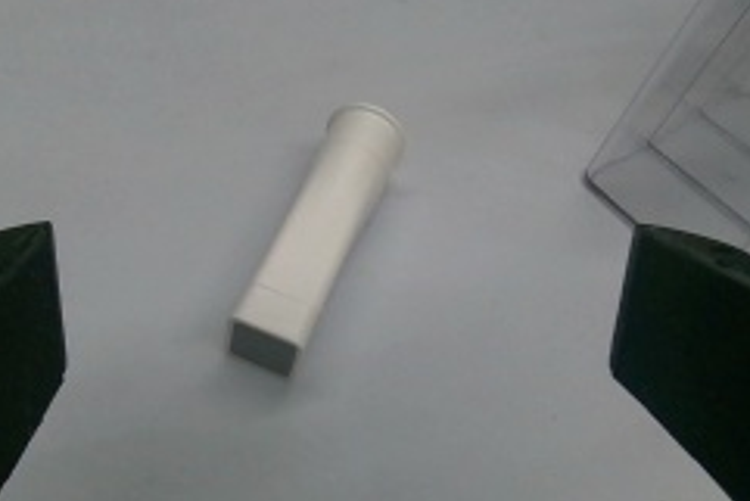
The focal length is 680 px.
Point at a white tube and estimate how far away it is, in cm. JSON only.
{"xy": [322, 234], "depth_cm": 18.5}
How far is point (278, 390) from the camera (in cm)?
17.8
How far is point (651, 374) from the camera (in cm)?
9.4
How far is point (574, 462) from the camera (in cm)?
17.9
